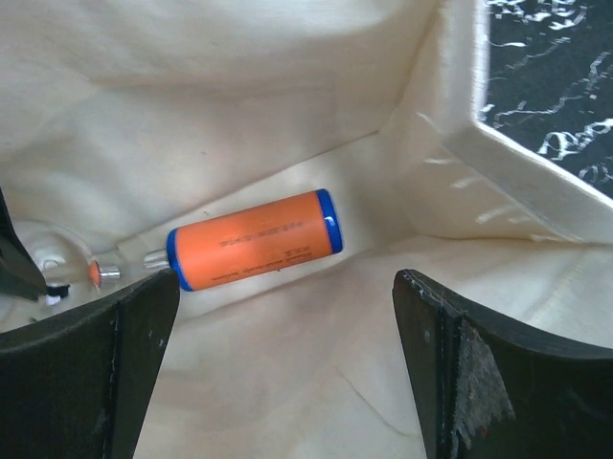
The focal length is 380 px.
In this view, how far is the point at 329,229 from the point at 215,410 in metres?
0.149

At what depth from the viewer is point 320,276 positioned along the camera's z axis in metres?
0.339

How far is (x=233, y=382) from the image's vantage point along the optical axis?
25.1cm

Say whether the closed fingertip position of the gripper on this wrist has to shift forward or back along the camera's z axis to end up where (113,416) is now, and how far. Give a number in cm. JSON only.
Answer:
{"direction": "back", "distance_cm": 5.5}

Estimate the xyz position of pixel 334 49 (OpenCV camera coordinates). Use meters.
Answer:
(0.015, -0.099, 0.201)

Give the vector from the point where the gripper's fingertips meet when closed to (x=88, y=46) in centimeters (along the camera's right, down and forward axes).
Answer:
(-8.7, -9.8, 1.2)

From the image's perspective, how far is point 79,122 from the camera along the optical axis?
0.208 m

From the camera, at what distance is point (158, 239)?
0.329 meters

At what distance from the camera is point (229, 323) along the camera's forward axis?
316 millimetres

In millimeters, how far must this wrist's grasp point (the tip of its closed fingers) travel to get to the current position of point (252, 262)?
154

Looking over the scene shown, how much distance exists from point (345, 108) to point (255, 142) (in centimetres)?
7.6

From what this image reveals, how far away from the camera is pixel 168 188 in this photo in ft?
1.007

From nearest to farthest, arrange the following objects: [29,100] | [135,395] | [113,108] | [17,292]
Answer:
1. [135,395]
2. [17,292]
3. [29,100]
4. [113,108]

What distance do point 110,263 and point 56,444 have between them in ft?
0.935

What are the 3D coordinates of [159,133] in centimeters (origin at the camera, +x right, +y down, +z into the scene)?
(-9.9, -6.7, 25.2)

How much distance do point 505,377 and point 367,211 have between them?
278 mm

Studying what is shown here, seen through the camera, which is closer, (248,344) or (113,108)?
(113,108)

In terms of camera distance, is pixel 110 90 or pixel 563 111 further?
pixel 563 111

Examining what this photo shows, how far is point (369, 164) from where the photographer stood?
1.134ft

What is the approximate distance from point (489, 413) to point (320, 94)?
0.731 feet

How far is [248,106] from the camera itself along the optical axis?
253 millimetres

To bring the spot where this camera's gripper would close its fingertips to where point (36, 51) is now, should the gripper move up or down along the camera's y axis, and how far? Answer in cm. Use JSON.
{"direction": "up", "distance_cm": 9.2}

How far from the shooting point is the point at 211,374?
0.266 metres

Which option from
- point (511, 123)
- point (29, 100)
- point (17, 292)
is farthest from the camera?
point (511, 123)

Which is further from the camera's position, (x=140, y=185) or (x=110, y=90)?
(x=140, y=185)

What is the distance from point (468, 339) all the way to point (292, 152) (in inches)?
10.74

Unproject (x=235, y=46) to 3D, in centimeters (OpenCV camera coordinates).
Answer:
(-3.6, -9.3, 18.6)
